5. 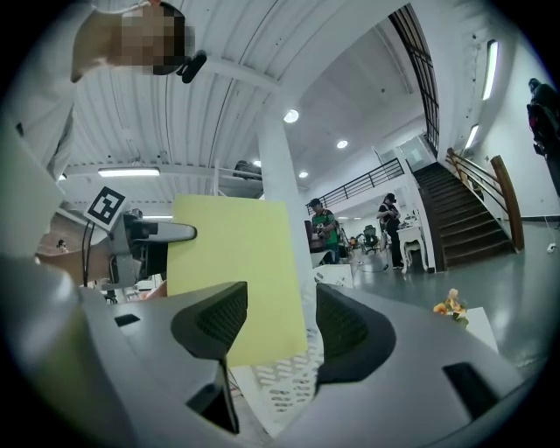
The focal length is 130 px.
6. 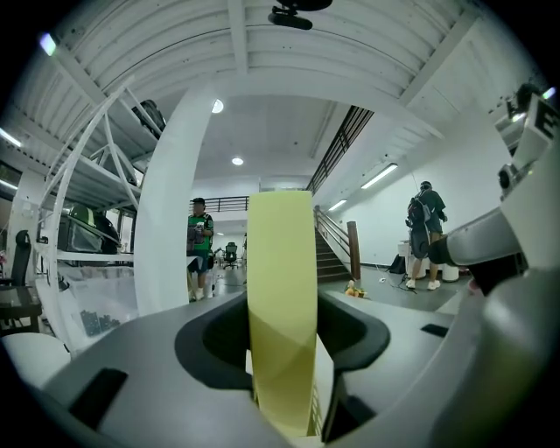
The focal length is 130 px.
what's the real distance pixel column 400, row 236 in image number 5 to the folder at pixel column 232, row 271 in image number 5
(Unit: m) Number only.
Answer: 2.72
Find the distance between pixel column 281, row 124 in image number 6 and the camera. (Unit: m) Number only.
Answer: 4.79
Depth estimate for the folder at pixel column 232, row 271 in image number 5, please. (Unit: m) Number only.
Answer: 0.21
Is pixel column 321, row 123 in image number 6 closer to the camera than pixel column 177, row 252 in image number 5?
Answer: no
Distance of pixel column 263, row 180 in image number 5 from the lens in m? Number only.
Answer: 1.28
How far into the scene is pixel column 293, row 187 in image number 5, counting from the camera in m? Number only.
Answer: 1.21
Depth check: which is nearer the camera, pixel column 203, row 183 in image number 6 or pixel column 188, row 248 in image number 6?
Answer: pixel column 188, row 248 in image number 6
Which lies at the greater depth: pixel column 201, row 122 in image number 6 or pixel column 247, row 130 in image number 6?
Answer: pixel column 247, row 130 in image number 6
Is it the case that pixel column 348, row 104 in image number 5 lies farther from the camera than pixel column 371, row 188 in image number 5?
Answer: no
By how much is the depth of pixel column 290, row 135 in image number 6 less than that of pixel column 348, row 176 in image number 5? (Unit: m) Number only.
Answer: 1.17
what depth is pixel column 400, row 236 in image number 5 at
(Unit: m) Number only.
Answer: 1.85
